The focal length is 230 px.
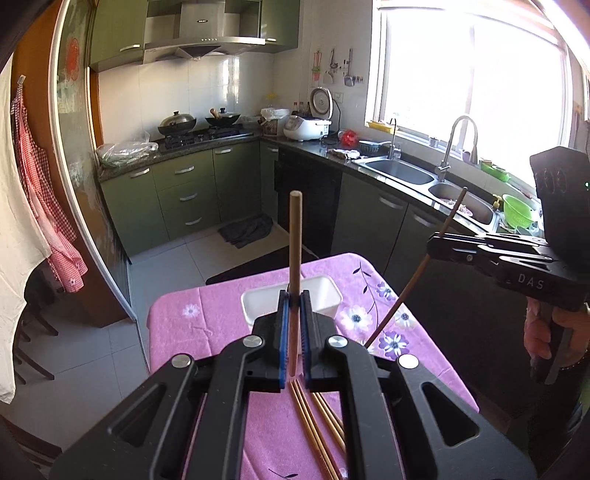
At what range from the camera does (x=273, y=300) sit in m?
0.337

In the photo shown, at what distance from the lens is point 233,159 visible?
1.641 metres

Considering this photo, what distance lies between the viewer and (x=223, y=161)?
160.1 cm

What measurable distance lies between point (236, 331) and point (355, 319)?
0.260 metres

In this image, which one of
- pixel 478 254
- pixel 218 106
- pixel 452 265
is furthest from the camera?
pixel 218 106

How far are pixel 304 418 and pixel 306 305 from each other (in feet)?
1.077

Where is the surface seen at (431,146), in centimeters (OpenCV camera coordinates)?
(88.8, -61.1, 115.8)

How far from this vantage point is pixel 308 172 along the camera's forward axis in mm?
1341

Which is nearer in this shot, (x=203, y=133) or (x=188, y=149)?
(x=188, y=149)

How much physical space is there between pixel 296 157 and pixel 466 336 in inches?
55.17

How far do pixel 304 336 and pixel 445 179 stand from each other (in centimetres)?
142.3

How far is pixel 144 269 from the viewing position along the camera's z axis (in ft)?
4.958

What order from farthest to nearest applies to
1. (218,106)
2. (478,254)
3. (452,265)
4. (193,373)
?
(218,106), (452,265), (478,254), (193,373)

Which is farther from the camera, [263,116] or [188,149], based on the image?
[263,116]

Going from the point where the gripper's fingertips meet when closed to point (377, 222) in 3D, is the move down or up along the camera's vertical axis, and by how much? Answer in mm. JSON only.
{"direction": "up", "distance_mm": 133}

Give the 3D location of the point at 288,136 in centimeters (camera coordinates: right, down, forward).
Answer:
(-2.9, -75.2, 150.2)

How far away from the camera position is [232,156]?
63.88 inches

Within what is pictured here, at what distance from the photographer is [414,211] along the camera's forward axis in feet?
2.814

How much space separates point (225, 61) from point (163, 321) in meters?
2.198

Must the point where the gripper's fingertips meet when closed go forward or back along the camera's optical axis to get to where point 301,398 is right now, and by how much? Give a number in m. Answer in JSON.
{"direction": "forward", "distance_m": 0.199}

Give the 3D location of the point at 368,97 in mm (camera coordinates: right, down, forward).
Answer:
(548, -1054, 1345)

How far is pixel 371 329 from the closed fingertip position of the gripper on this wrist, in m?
0.394

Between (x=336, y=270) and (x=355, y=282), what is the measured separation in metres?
0.061

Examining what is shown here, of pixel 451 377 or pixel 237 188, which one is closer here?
pixel 451 377

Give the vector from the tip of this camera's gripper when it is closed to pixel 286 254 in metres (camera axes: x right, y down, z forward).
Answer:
(-0.047, 0.061, 1.585)

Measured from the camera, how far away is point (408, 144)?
1261 mm

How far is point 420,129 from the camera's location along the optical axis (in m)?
1.272
